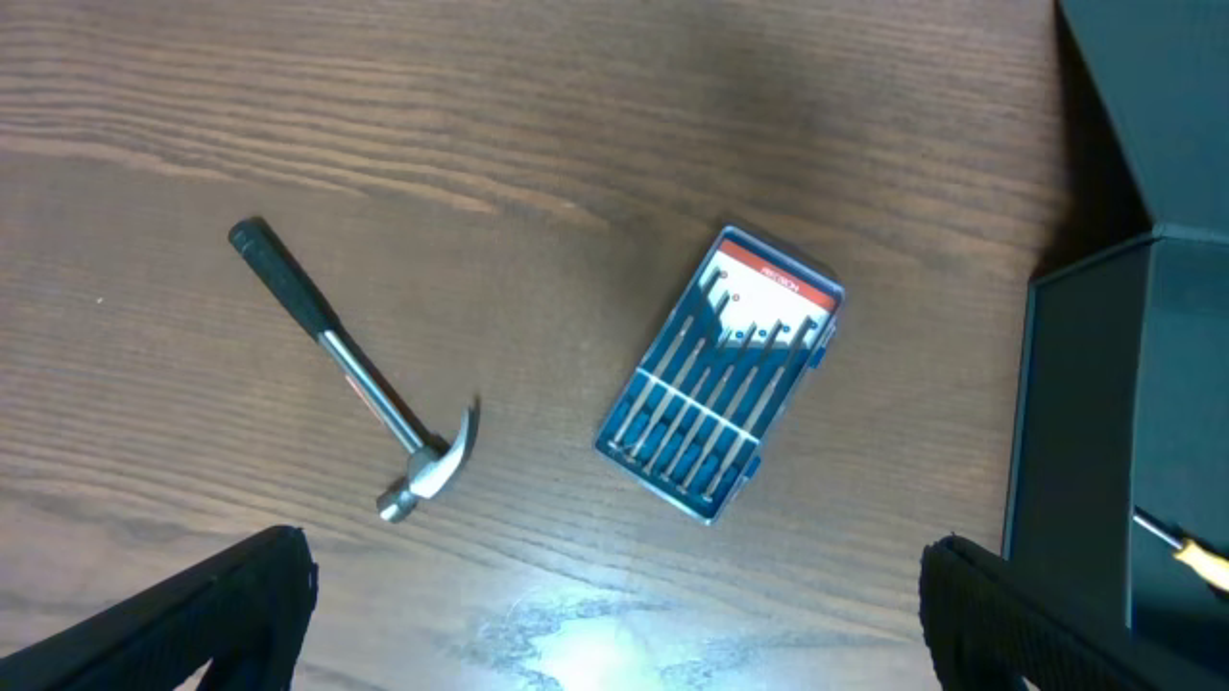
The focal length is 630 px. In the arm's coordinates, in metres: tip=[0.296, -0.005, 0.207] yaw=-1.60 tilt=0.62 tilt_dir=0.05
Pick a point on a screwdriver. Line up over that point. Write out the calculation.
Screwdriver: pixel (1187, 555)
Going straight down, the gripper lands at: (640, 487)
Gap right in the image ≈ 0.245 m
Gap up in the image ≈ -0.026 m
Image right, in the arm's axes = (cos(yaw), sin(yaw)) = (cos(-1.60), sin(-1.60)) = (-0.029, -1.000)
Image up, in the arm's axes = (-sin(yaw), cos(yaw)) = (1.000, -0.029)
Move = gap right · image right + gap up · image up = 0.245 · (-0.029, -1.000) + (-0.026) · (1.000, -0.029) = (-0.033, -0.244) m
Target = tip + move = (0.296, -0.005) + (-0.033, -0.244) = (0.263, -0.249) m
Length of the move = √((-0.033)² + (-0.244)²) = 0.246 m
Already lined up (within 0.02 m)? 0.246 ≥ 0.02, so no
